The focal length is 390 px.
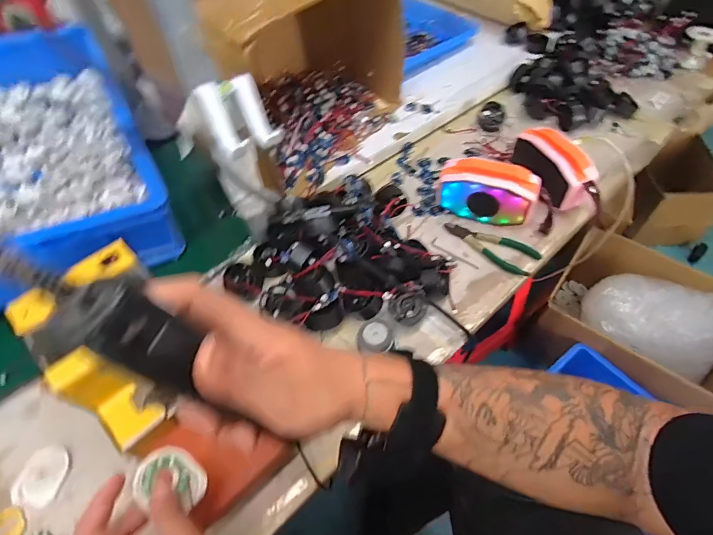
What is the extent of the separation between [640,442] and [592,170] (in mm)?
434

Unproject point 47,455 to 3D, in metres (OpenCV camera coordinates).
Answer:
(-0.358, 0.218, 0.475)

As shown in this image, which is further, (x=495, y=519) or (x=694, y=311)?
(x=694, y=311)

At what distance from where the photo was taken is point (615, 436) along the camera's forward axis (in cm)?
26.4

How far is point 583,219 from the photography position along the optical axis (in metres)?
0.603

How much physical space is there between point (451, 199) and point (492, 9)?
567 millimetres

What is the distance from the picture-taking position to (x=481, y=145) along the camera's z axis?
2.419ft

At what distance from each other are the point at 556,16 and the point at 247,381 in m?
1.064

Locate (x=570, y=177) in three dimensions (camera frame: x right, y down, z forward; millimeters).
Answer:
(324, -135, 574)

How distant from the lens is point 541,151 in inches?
23.88

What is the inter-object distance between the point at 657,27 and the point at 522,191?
2.249 feet

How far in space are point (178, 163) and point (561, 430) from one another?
0.769 m

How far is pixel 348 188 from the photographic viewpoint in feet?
1.995

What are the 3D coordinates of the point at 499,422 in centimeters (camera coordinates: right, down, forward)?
(10.1, 10.9, 26.8)

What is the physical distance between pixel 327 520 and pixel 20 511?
0.709 meters

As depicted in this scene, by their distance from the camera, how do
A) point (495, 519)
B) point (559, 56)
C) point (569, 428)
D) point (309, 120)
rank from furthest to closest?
point (559, 56)
point (309, 120)
point (495, 519)
point (569, 428)

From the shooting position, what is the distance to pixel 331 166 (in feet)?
2.218

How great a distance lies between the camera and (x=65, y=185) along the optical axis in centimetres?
67.7

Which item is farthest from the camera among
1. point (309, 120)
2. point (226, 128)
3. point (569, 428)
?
point (309, 120)

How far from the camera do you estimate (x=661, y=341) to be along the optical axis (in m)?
0.990

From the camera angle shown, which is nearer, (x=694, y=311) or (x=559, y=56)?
(x=559, y=56)

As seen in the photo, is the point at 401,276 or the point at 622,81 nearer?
the point at 401,276

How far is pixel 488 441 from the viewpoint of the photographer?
0.887 feet
